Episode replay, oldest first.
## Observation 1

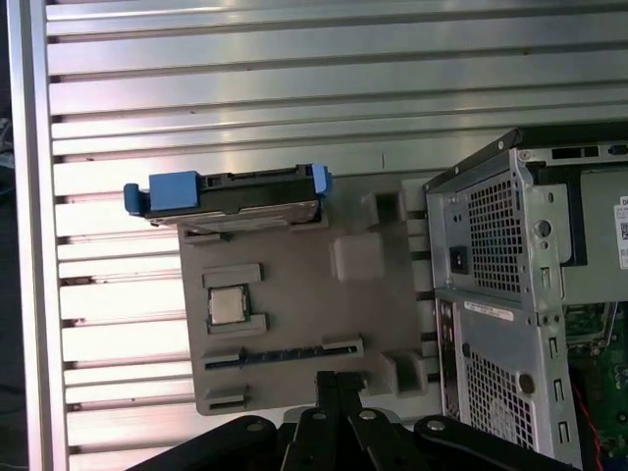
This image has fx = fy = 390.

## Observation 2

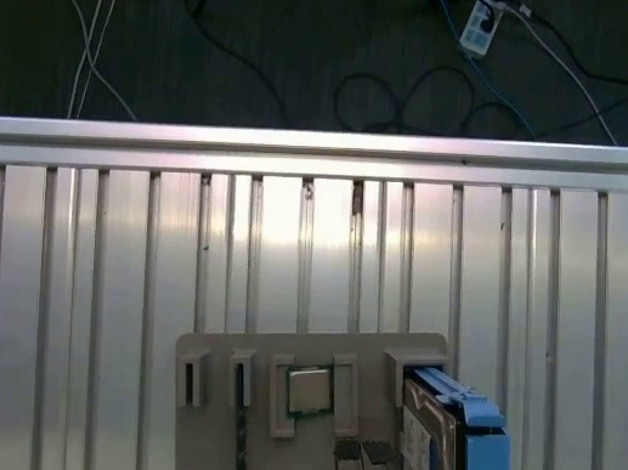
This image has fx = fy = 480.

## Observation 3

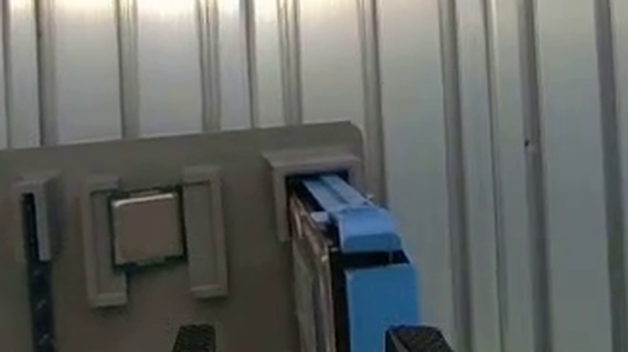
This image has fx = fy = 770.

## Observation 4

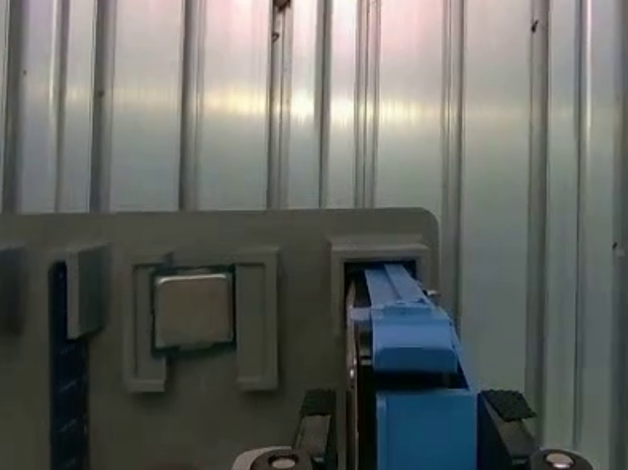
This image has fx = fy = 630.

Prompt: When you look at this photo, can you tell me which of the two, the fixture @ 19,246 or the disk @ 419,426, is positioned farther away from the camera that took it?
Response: The fixture

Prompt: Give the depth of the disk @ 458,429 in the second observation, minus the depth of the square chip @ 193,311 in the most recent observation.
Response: -1.8 inches

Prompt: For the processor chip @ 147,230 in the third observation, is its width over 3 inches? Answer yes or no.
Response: No

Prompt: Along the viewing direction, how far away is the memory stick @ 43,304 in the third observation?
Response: 13.7 inches

